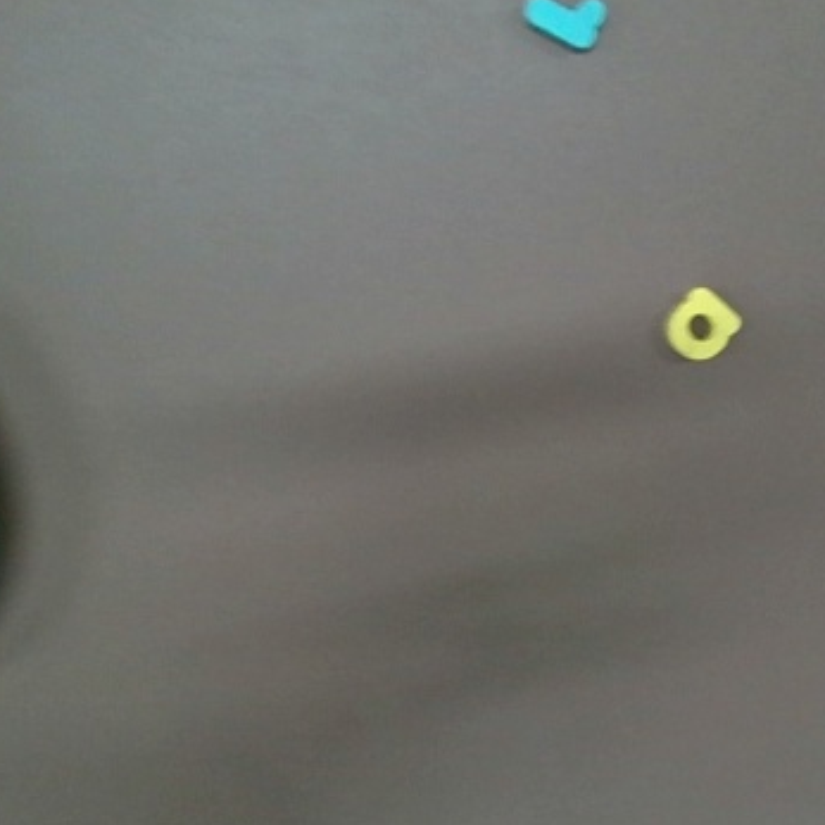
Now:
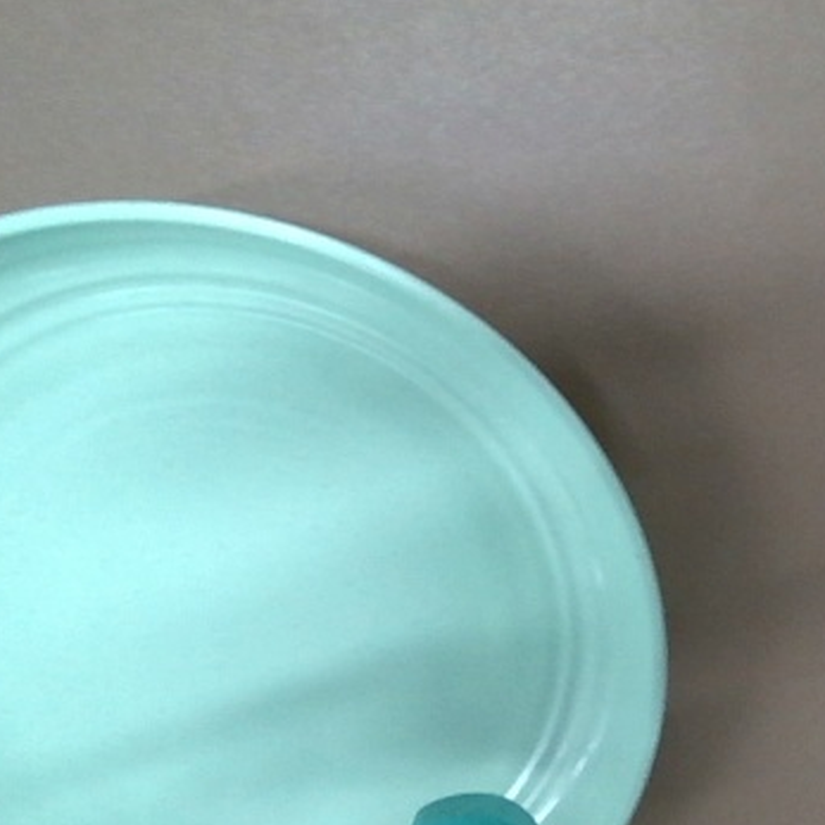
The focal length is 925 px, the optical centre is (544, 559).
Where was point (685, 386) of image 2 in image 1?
[25, 353]
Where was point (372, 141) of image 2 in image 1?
out of view
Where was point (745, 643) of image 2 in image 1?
[82, 519]
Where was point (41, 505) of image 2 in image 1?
out of view
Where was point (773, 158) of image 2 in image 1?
[66, 228]
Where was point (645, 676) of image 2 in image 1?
out of view
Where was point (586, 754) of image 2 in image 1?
out of view
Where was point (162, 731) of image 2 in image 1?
out of view
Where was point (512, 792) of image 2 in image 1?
out of view
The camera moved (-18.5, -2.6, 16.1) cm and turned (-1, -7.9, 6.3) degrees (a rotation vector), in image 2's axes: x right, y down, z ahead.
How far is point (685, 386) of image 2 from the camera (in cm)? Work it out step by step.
Same point in image 1: (25, 353)
Lens distortion: small
Corrected for the turn = (25, 353) rotated by (1, 7.9, -6.3) degrees = (161, 398)
Disparity in x = 161 − 685 = -524 px
Pixels from centre = 161 − 544 = -383 px
Depth = (focal length × move right − pixels from centre × move ahead) ÷ disparity = (925 × (-18.5) − (-383) × 16.1) ÷ (-524) = (-17112.5 − (-6166.3)) ÷ (-524) = -10946.2 ÷ (-524) = 20.9 cm
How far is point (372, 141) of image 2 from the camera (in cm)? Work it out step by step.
Same point in image 1: out of view, so can't triangulate
Estimated depth ≈ 18.3 cm
